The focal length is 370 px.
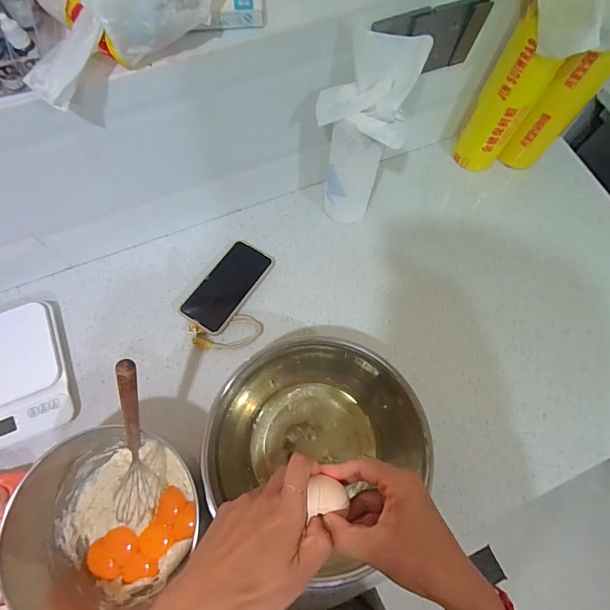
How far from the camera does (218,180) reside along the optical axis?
60.4 centimetres

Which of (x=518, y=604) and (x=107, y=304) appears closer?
(x=107, y=304)

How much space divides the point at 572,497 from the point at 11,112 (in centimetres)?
175.6

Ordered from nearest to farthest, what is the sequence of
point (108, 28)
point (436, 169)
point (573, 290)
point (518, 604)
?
point (108, 28) → point (573, 290) → point (436, 169) → point (518, 604)

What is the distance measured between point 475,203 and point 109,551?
2.710 ft

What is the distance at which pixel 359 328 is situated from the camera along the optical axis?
621mm

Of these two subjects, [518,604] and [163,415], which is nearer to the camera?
[163,415]

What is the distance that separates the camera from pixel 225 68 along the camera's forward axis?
0.440 meters

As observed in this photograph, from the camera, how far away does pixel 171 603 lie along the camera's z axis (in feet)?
0.775

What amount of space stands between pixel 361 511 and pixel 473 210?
61.2cm

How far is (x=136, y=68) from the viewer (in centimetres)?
39.6

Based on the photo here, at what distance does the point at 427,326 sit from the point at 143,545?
52.1cm

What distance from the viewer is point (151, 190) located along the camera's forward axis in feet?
1.886

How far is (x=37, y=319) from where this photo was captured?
560 millimetres

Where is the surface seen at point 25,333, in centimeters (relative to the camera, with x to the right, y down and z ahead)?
(-41.7, 4.2, 55.6)

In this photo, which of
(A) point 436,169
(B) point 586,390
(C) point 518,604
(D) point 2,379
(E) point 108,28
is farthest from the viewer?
(C) point 518,604

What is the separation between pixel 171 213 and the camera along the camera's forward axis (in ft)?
2.095

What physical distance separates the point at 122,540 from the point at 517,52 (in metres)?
0.871

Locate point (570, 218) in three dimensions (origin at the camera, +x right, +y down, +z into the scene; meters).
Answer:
(0.516, -0.169, 0.723)

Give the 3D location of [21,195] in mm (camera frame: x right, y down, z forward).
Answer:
(-375, -146, 492)

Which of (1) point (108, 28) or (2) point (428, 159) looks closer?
(1) point (108, 28)

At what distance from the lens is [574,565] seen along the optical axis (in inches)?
47.72

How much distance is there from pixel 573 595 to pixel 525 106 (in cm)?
146.1
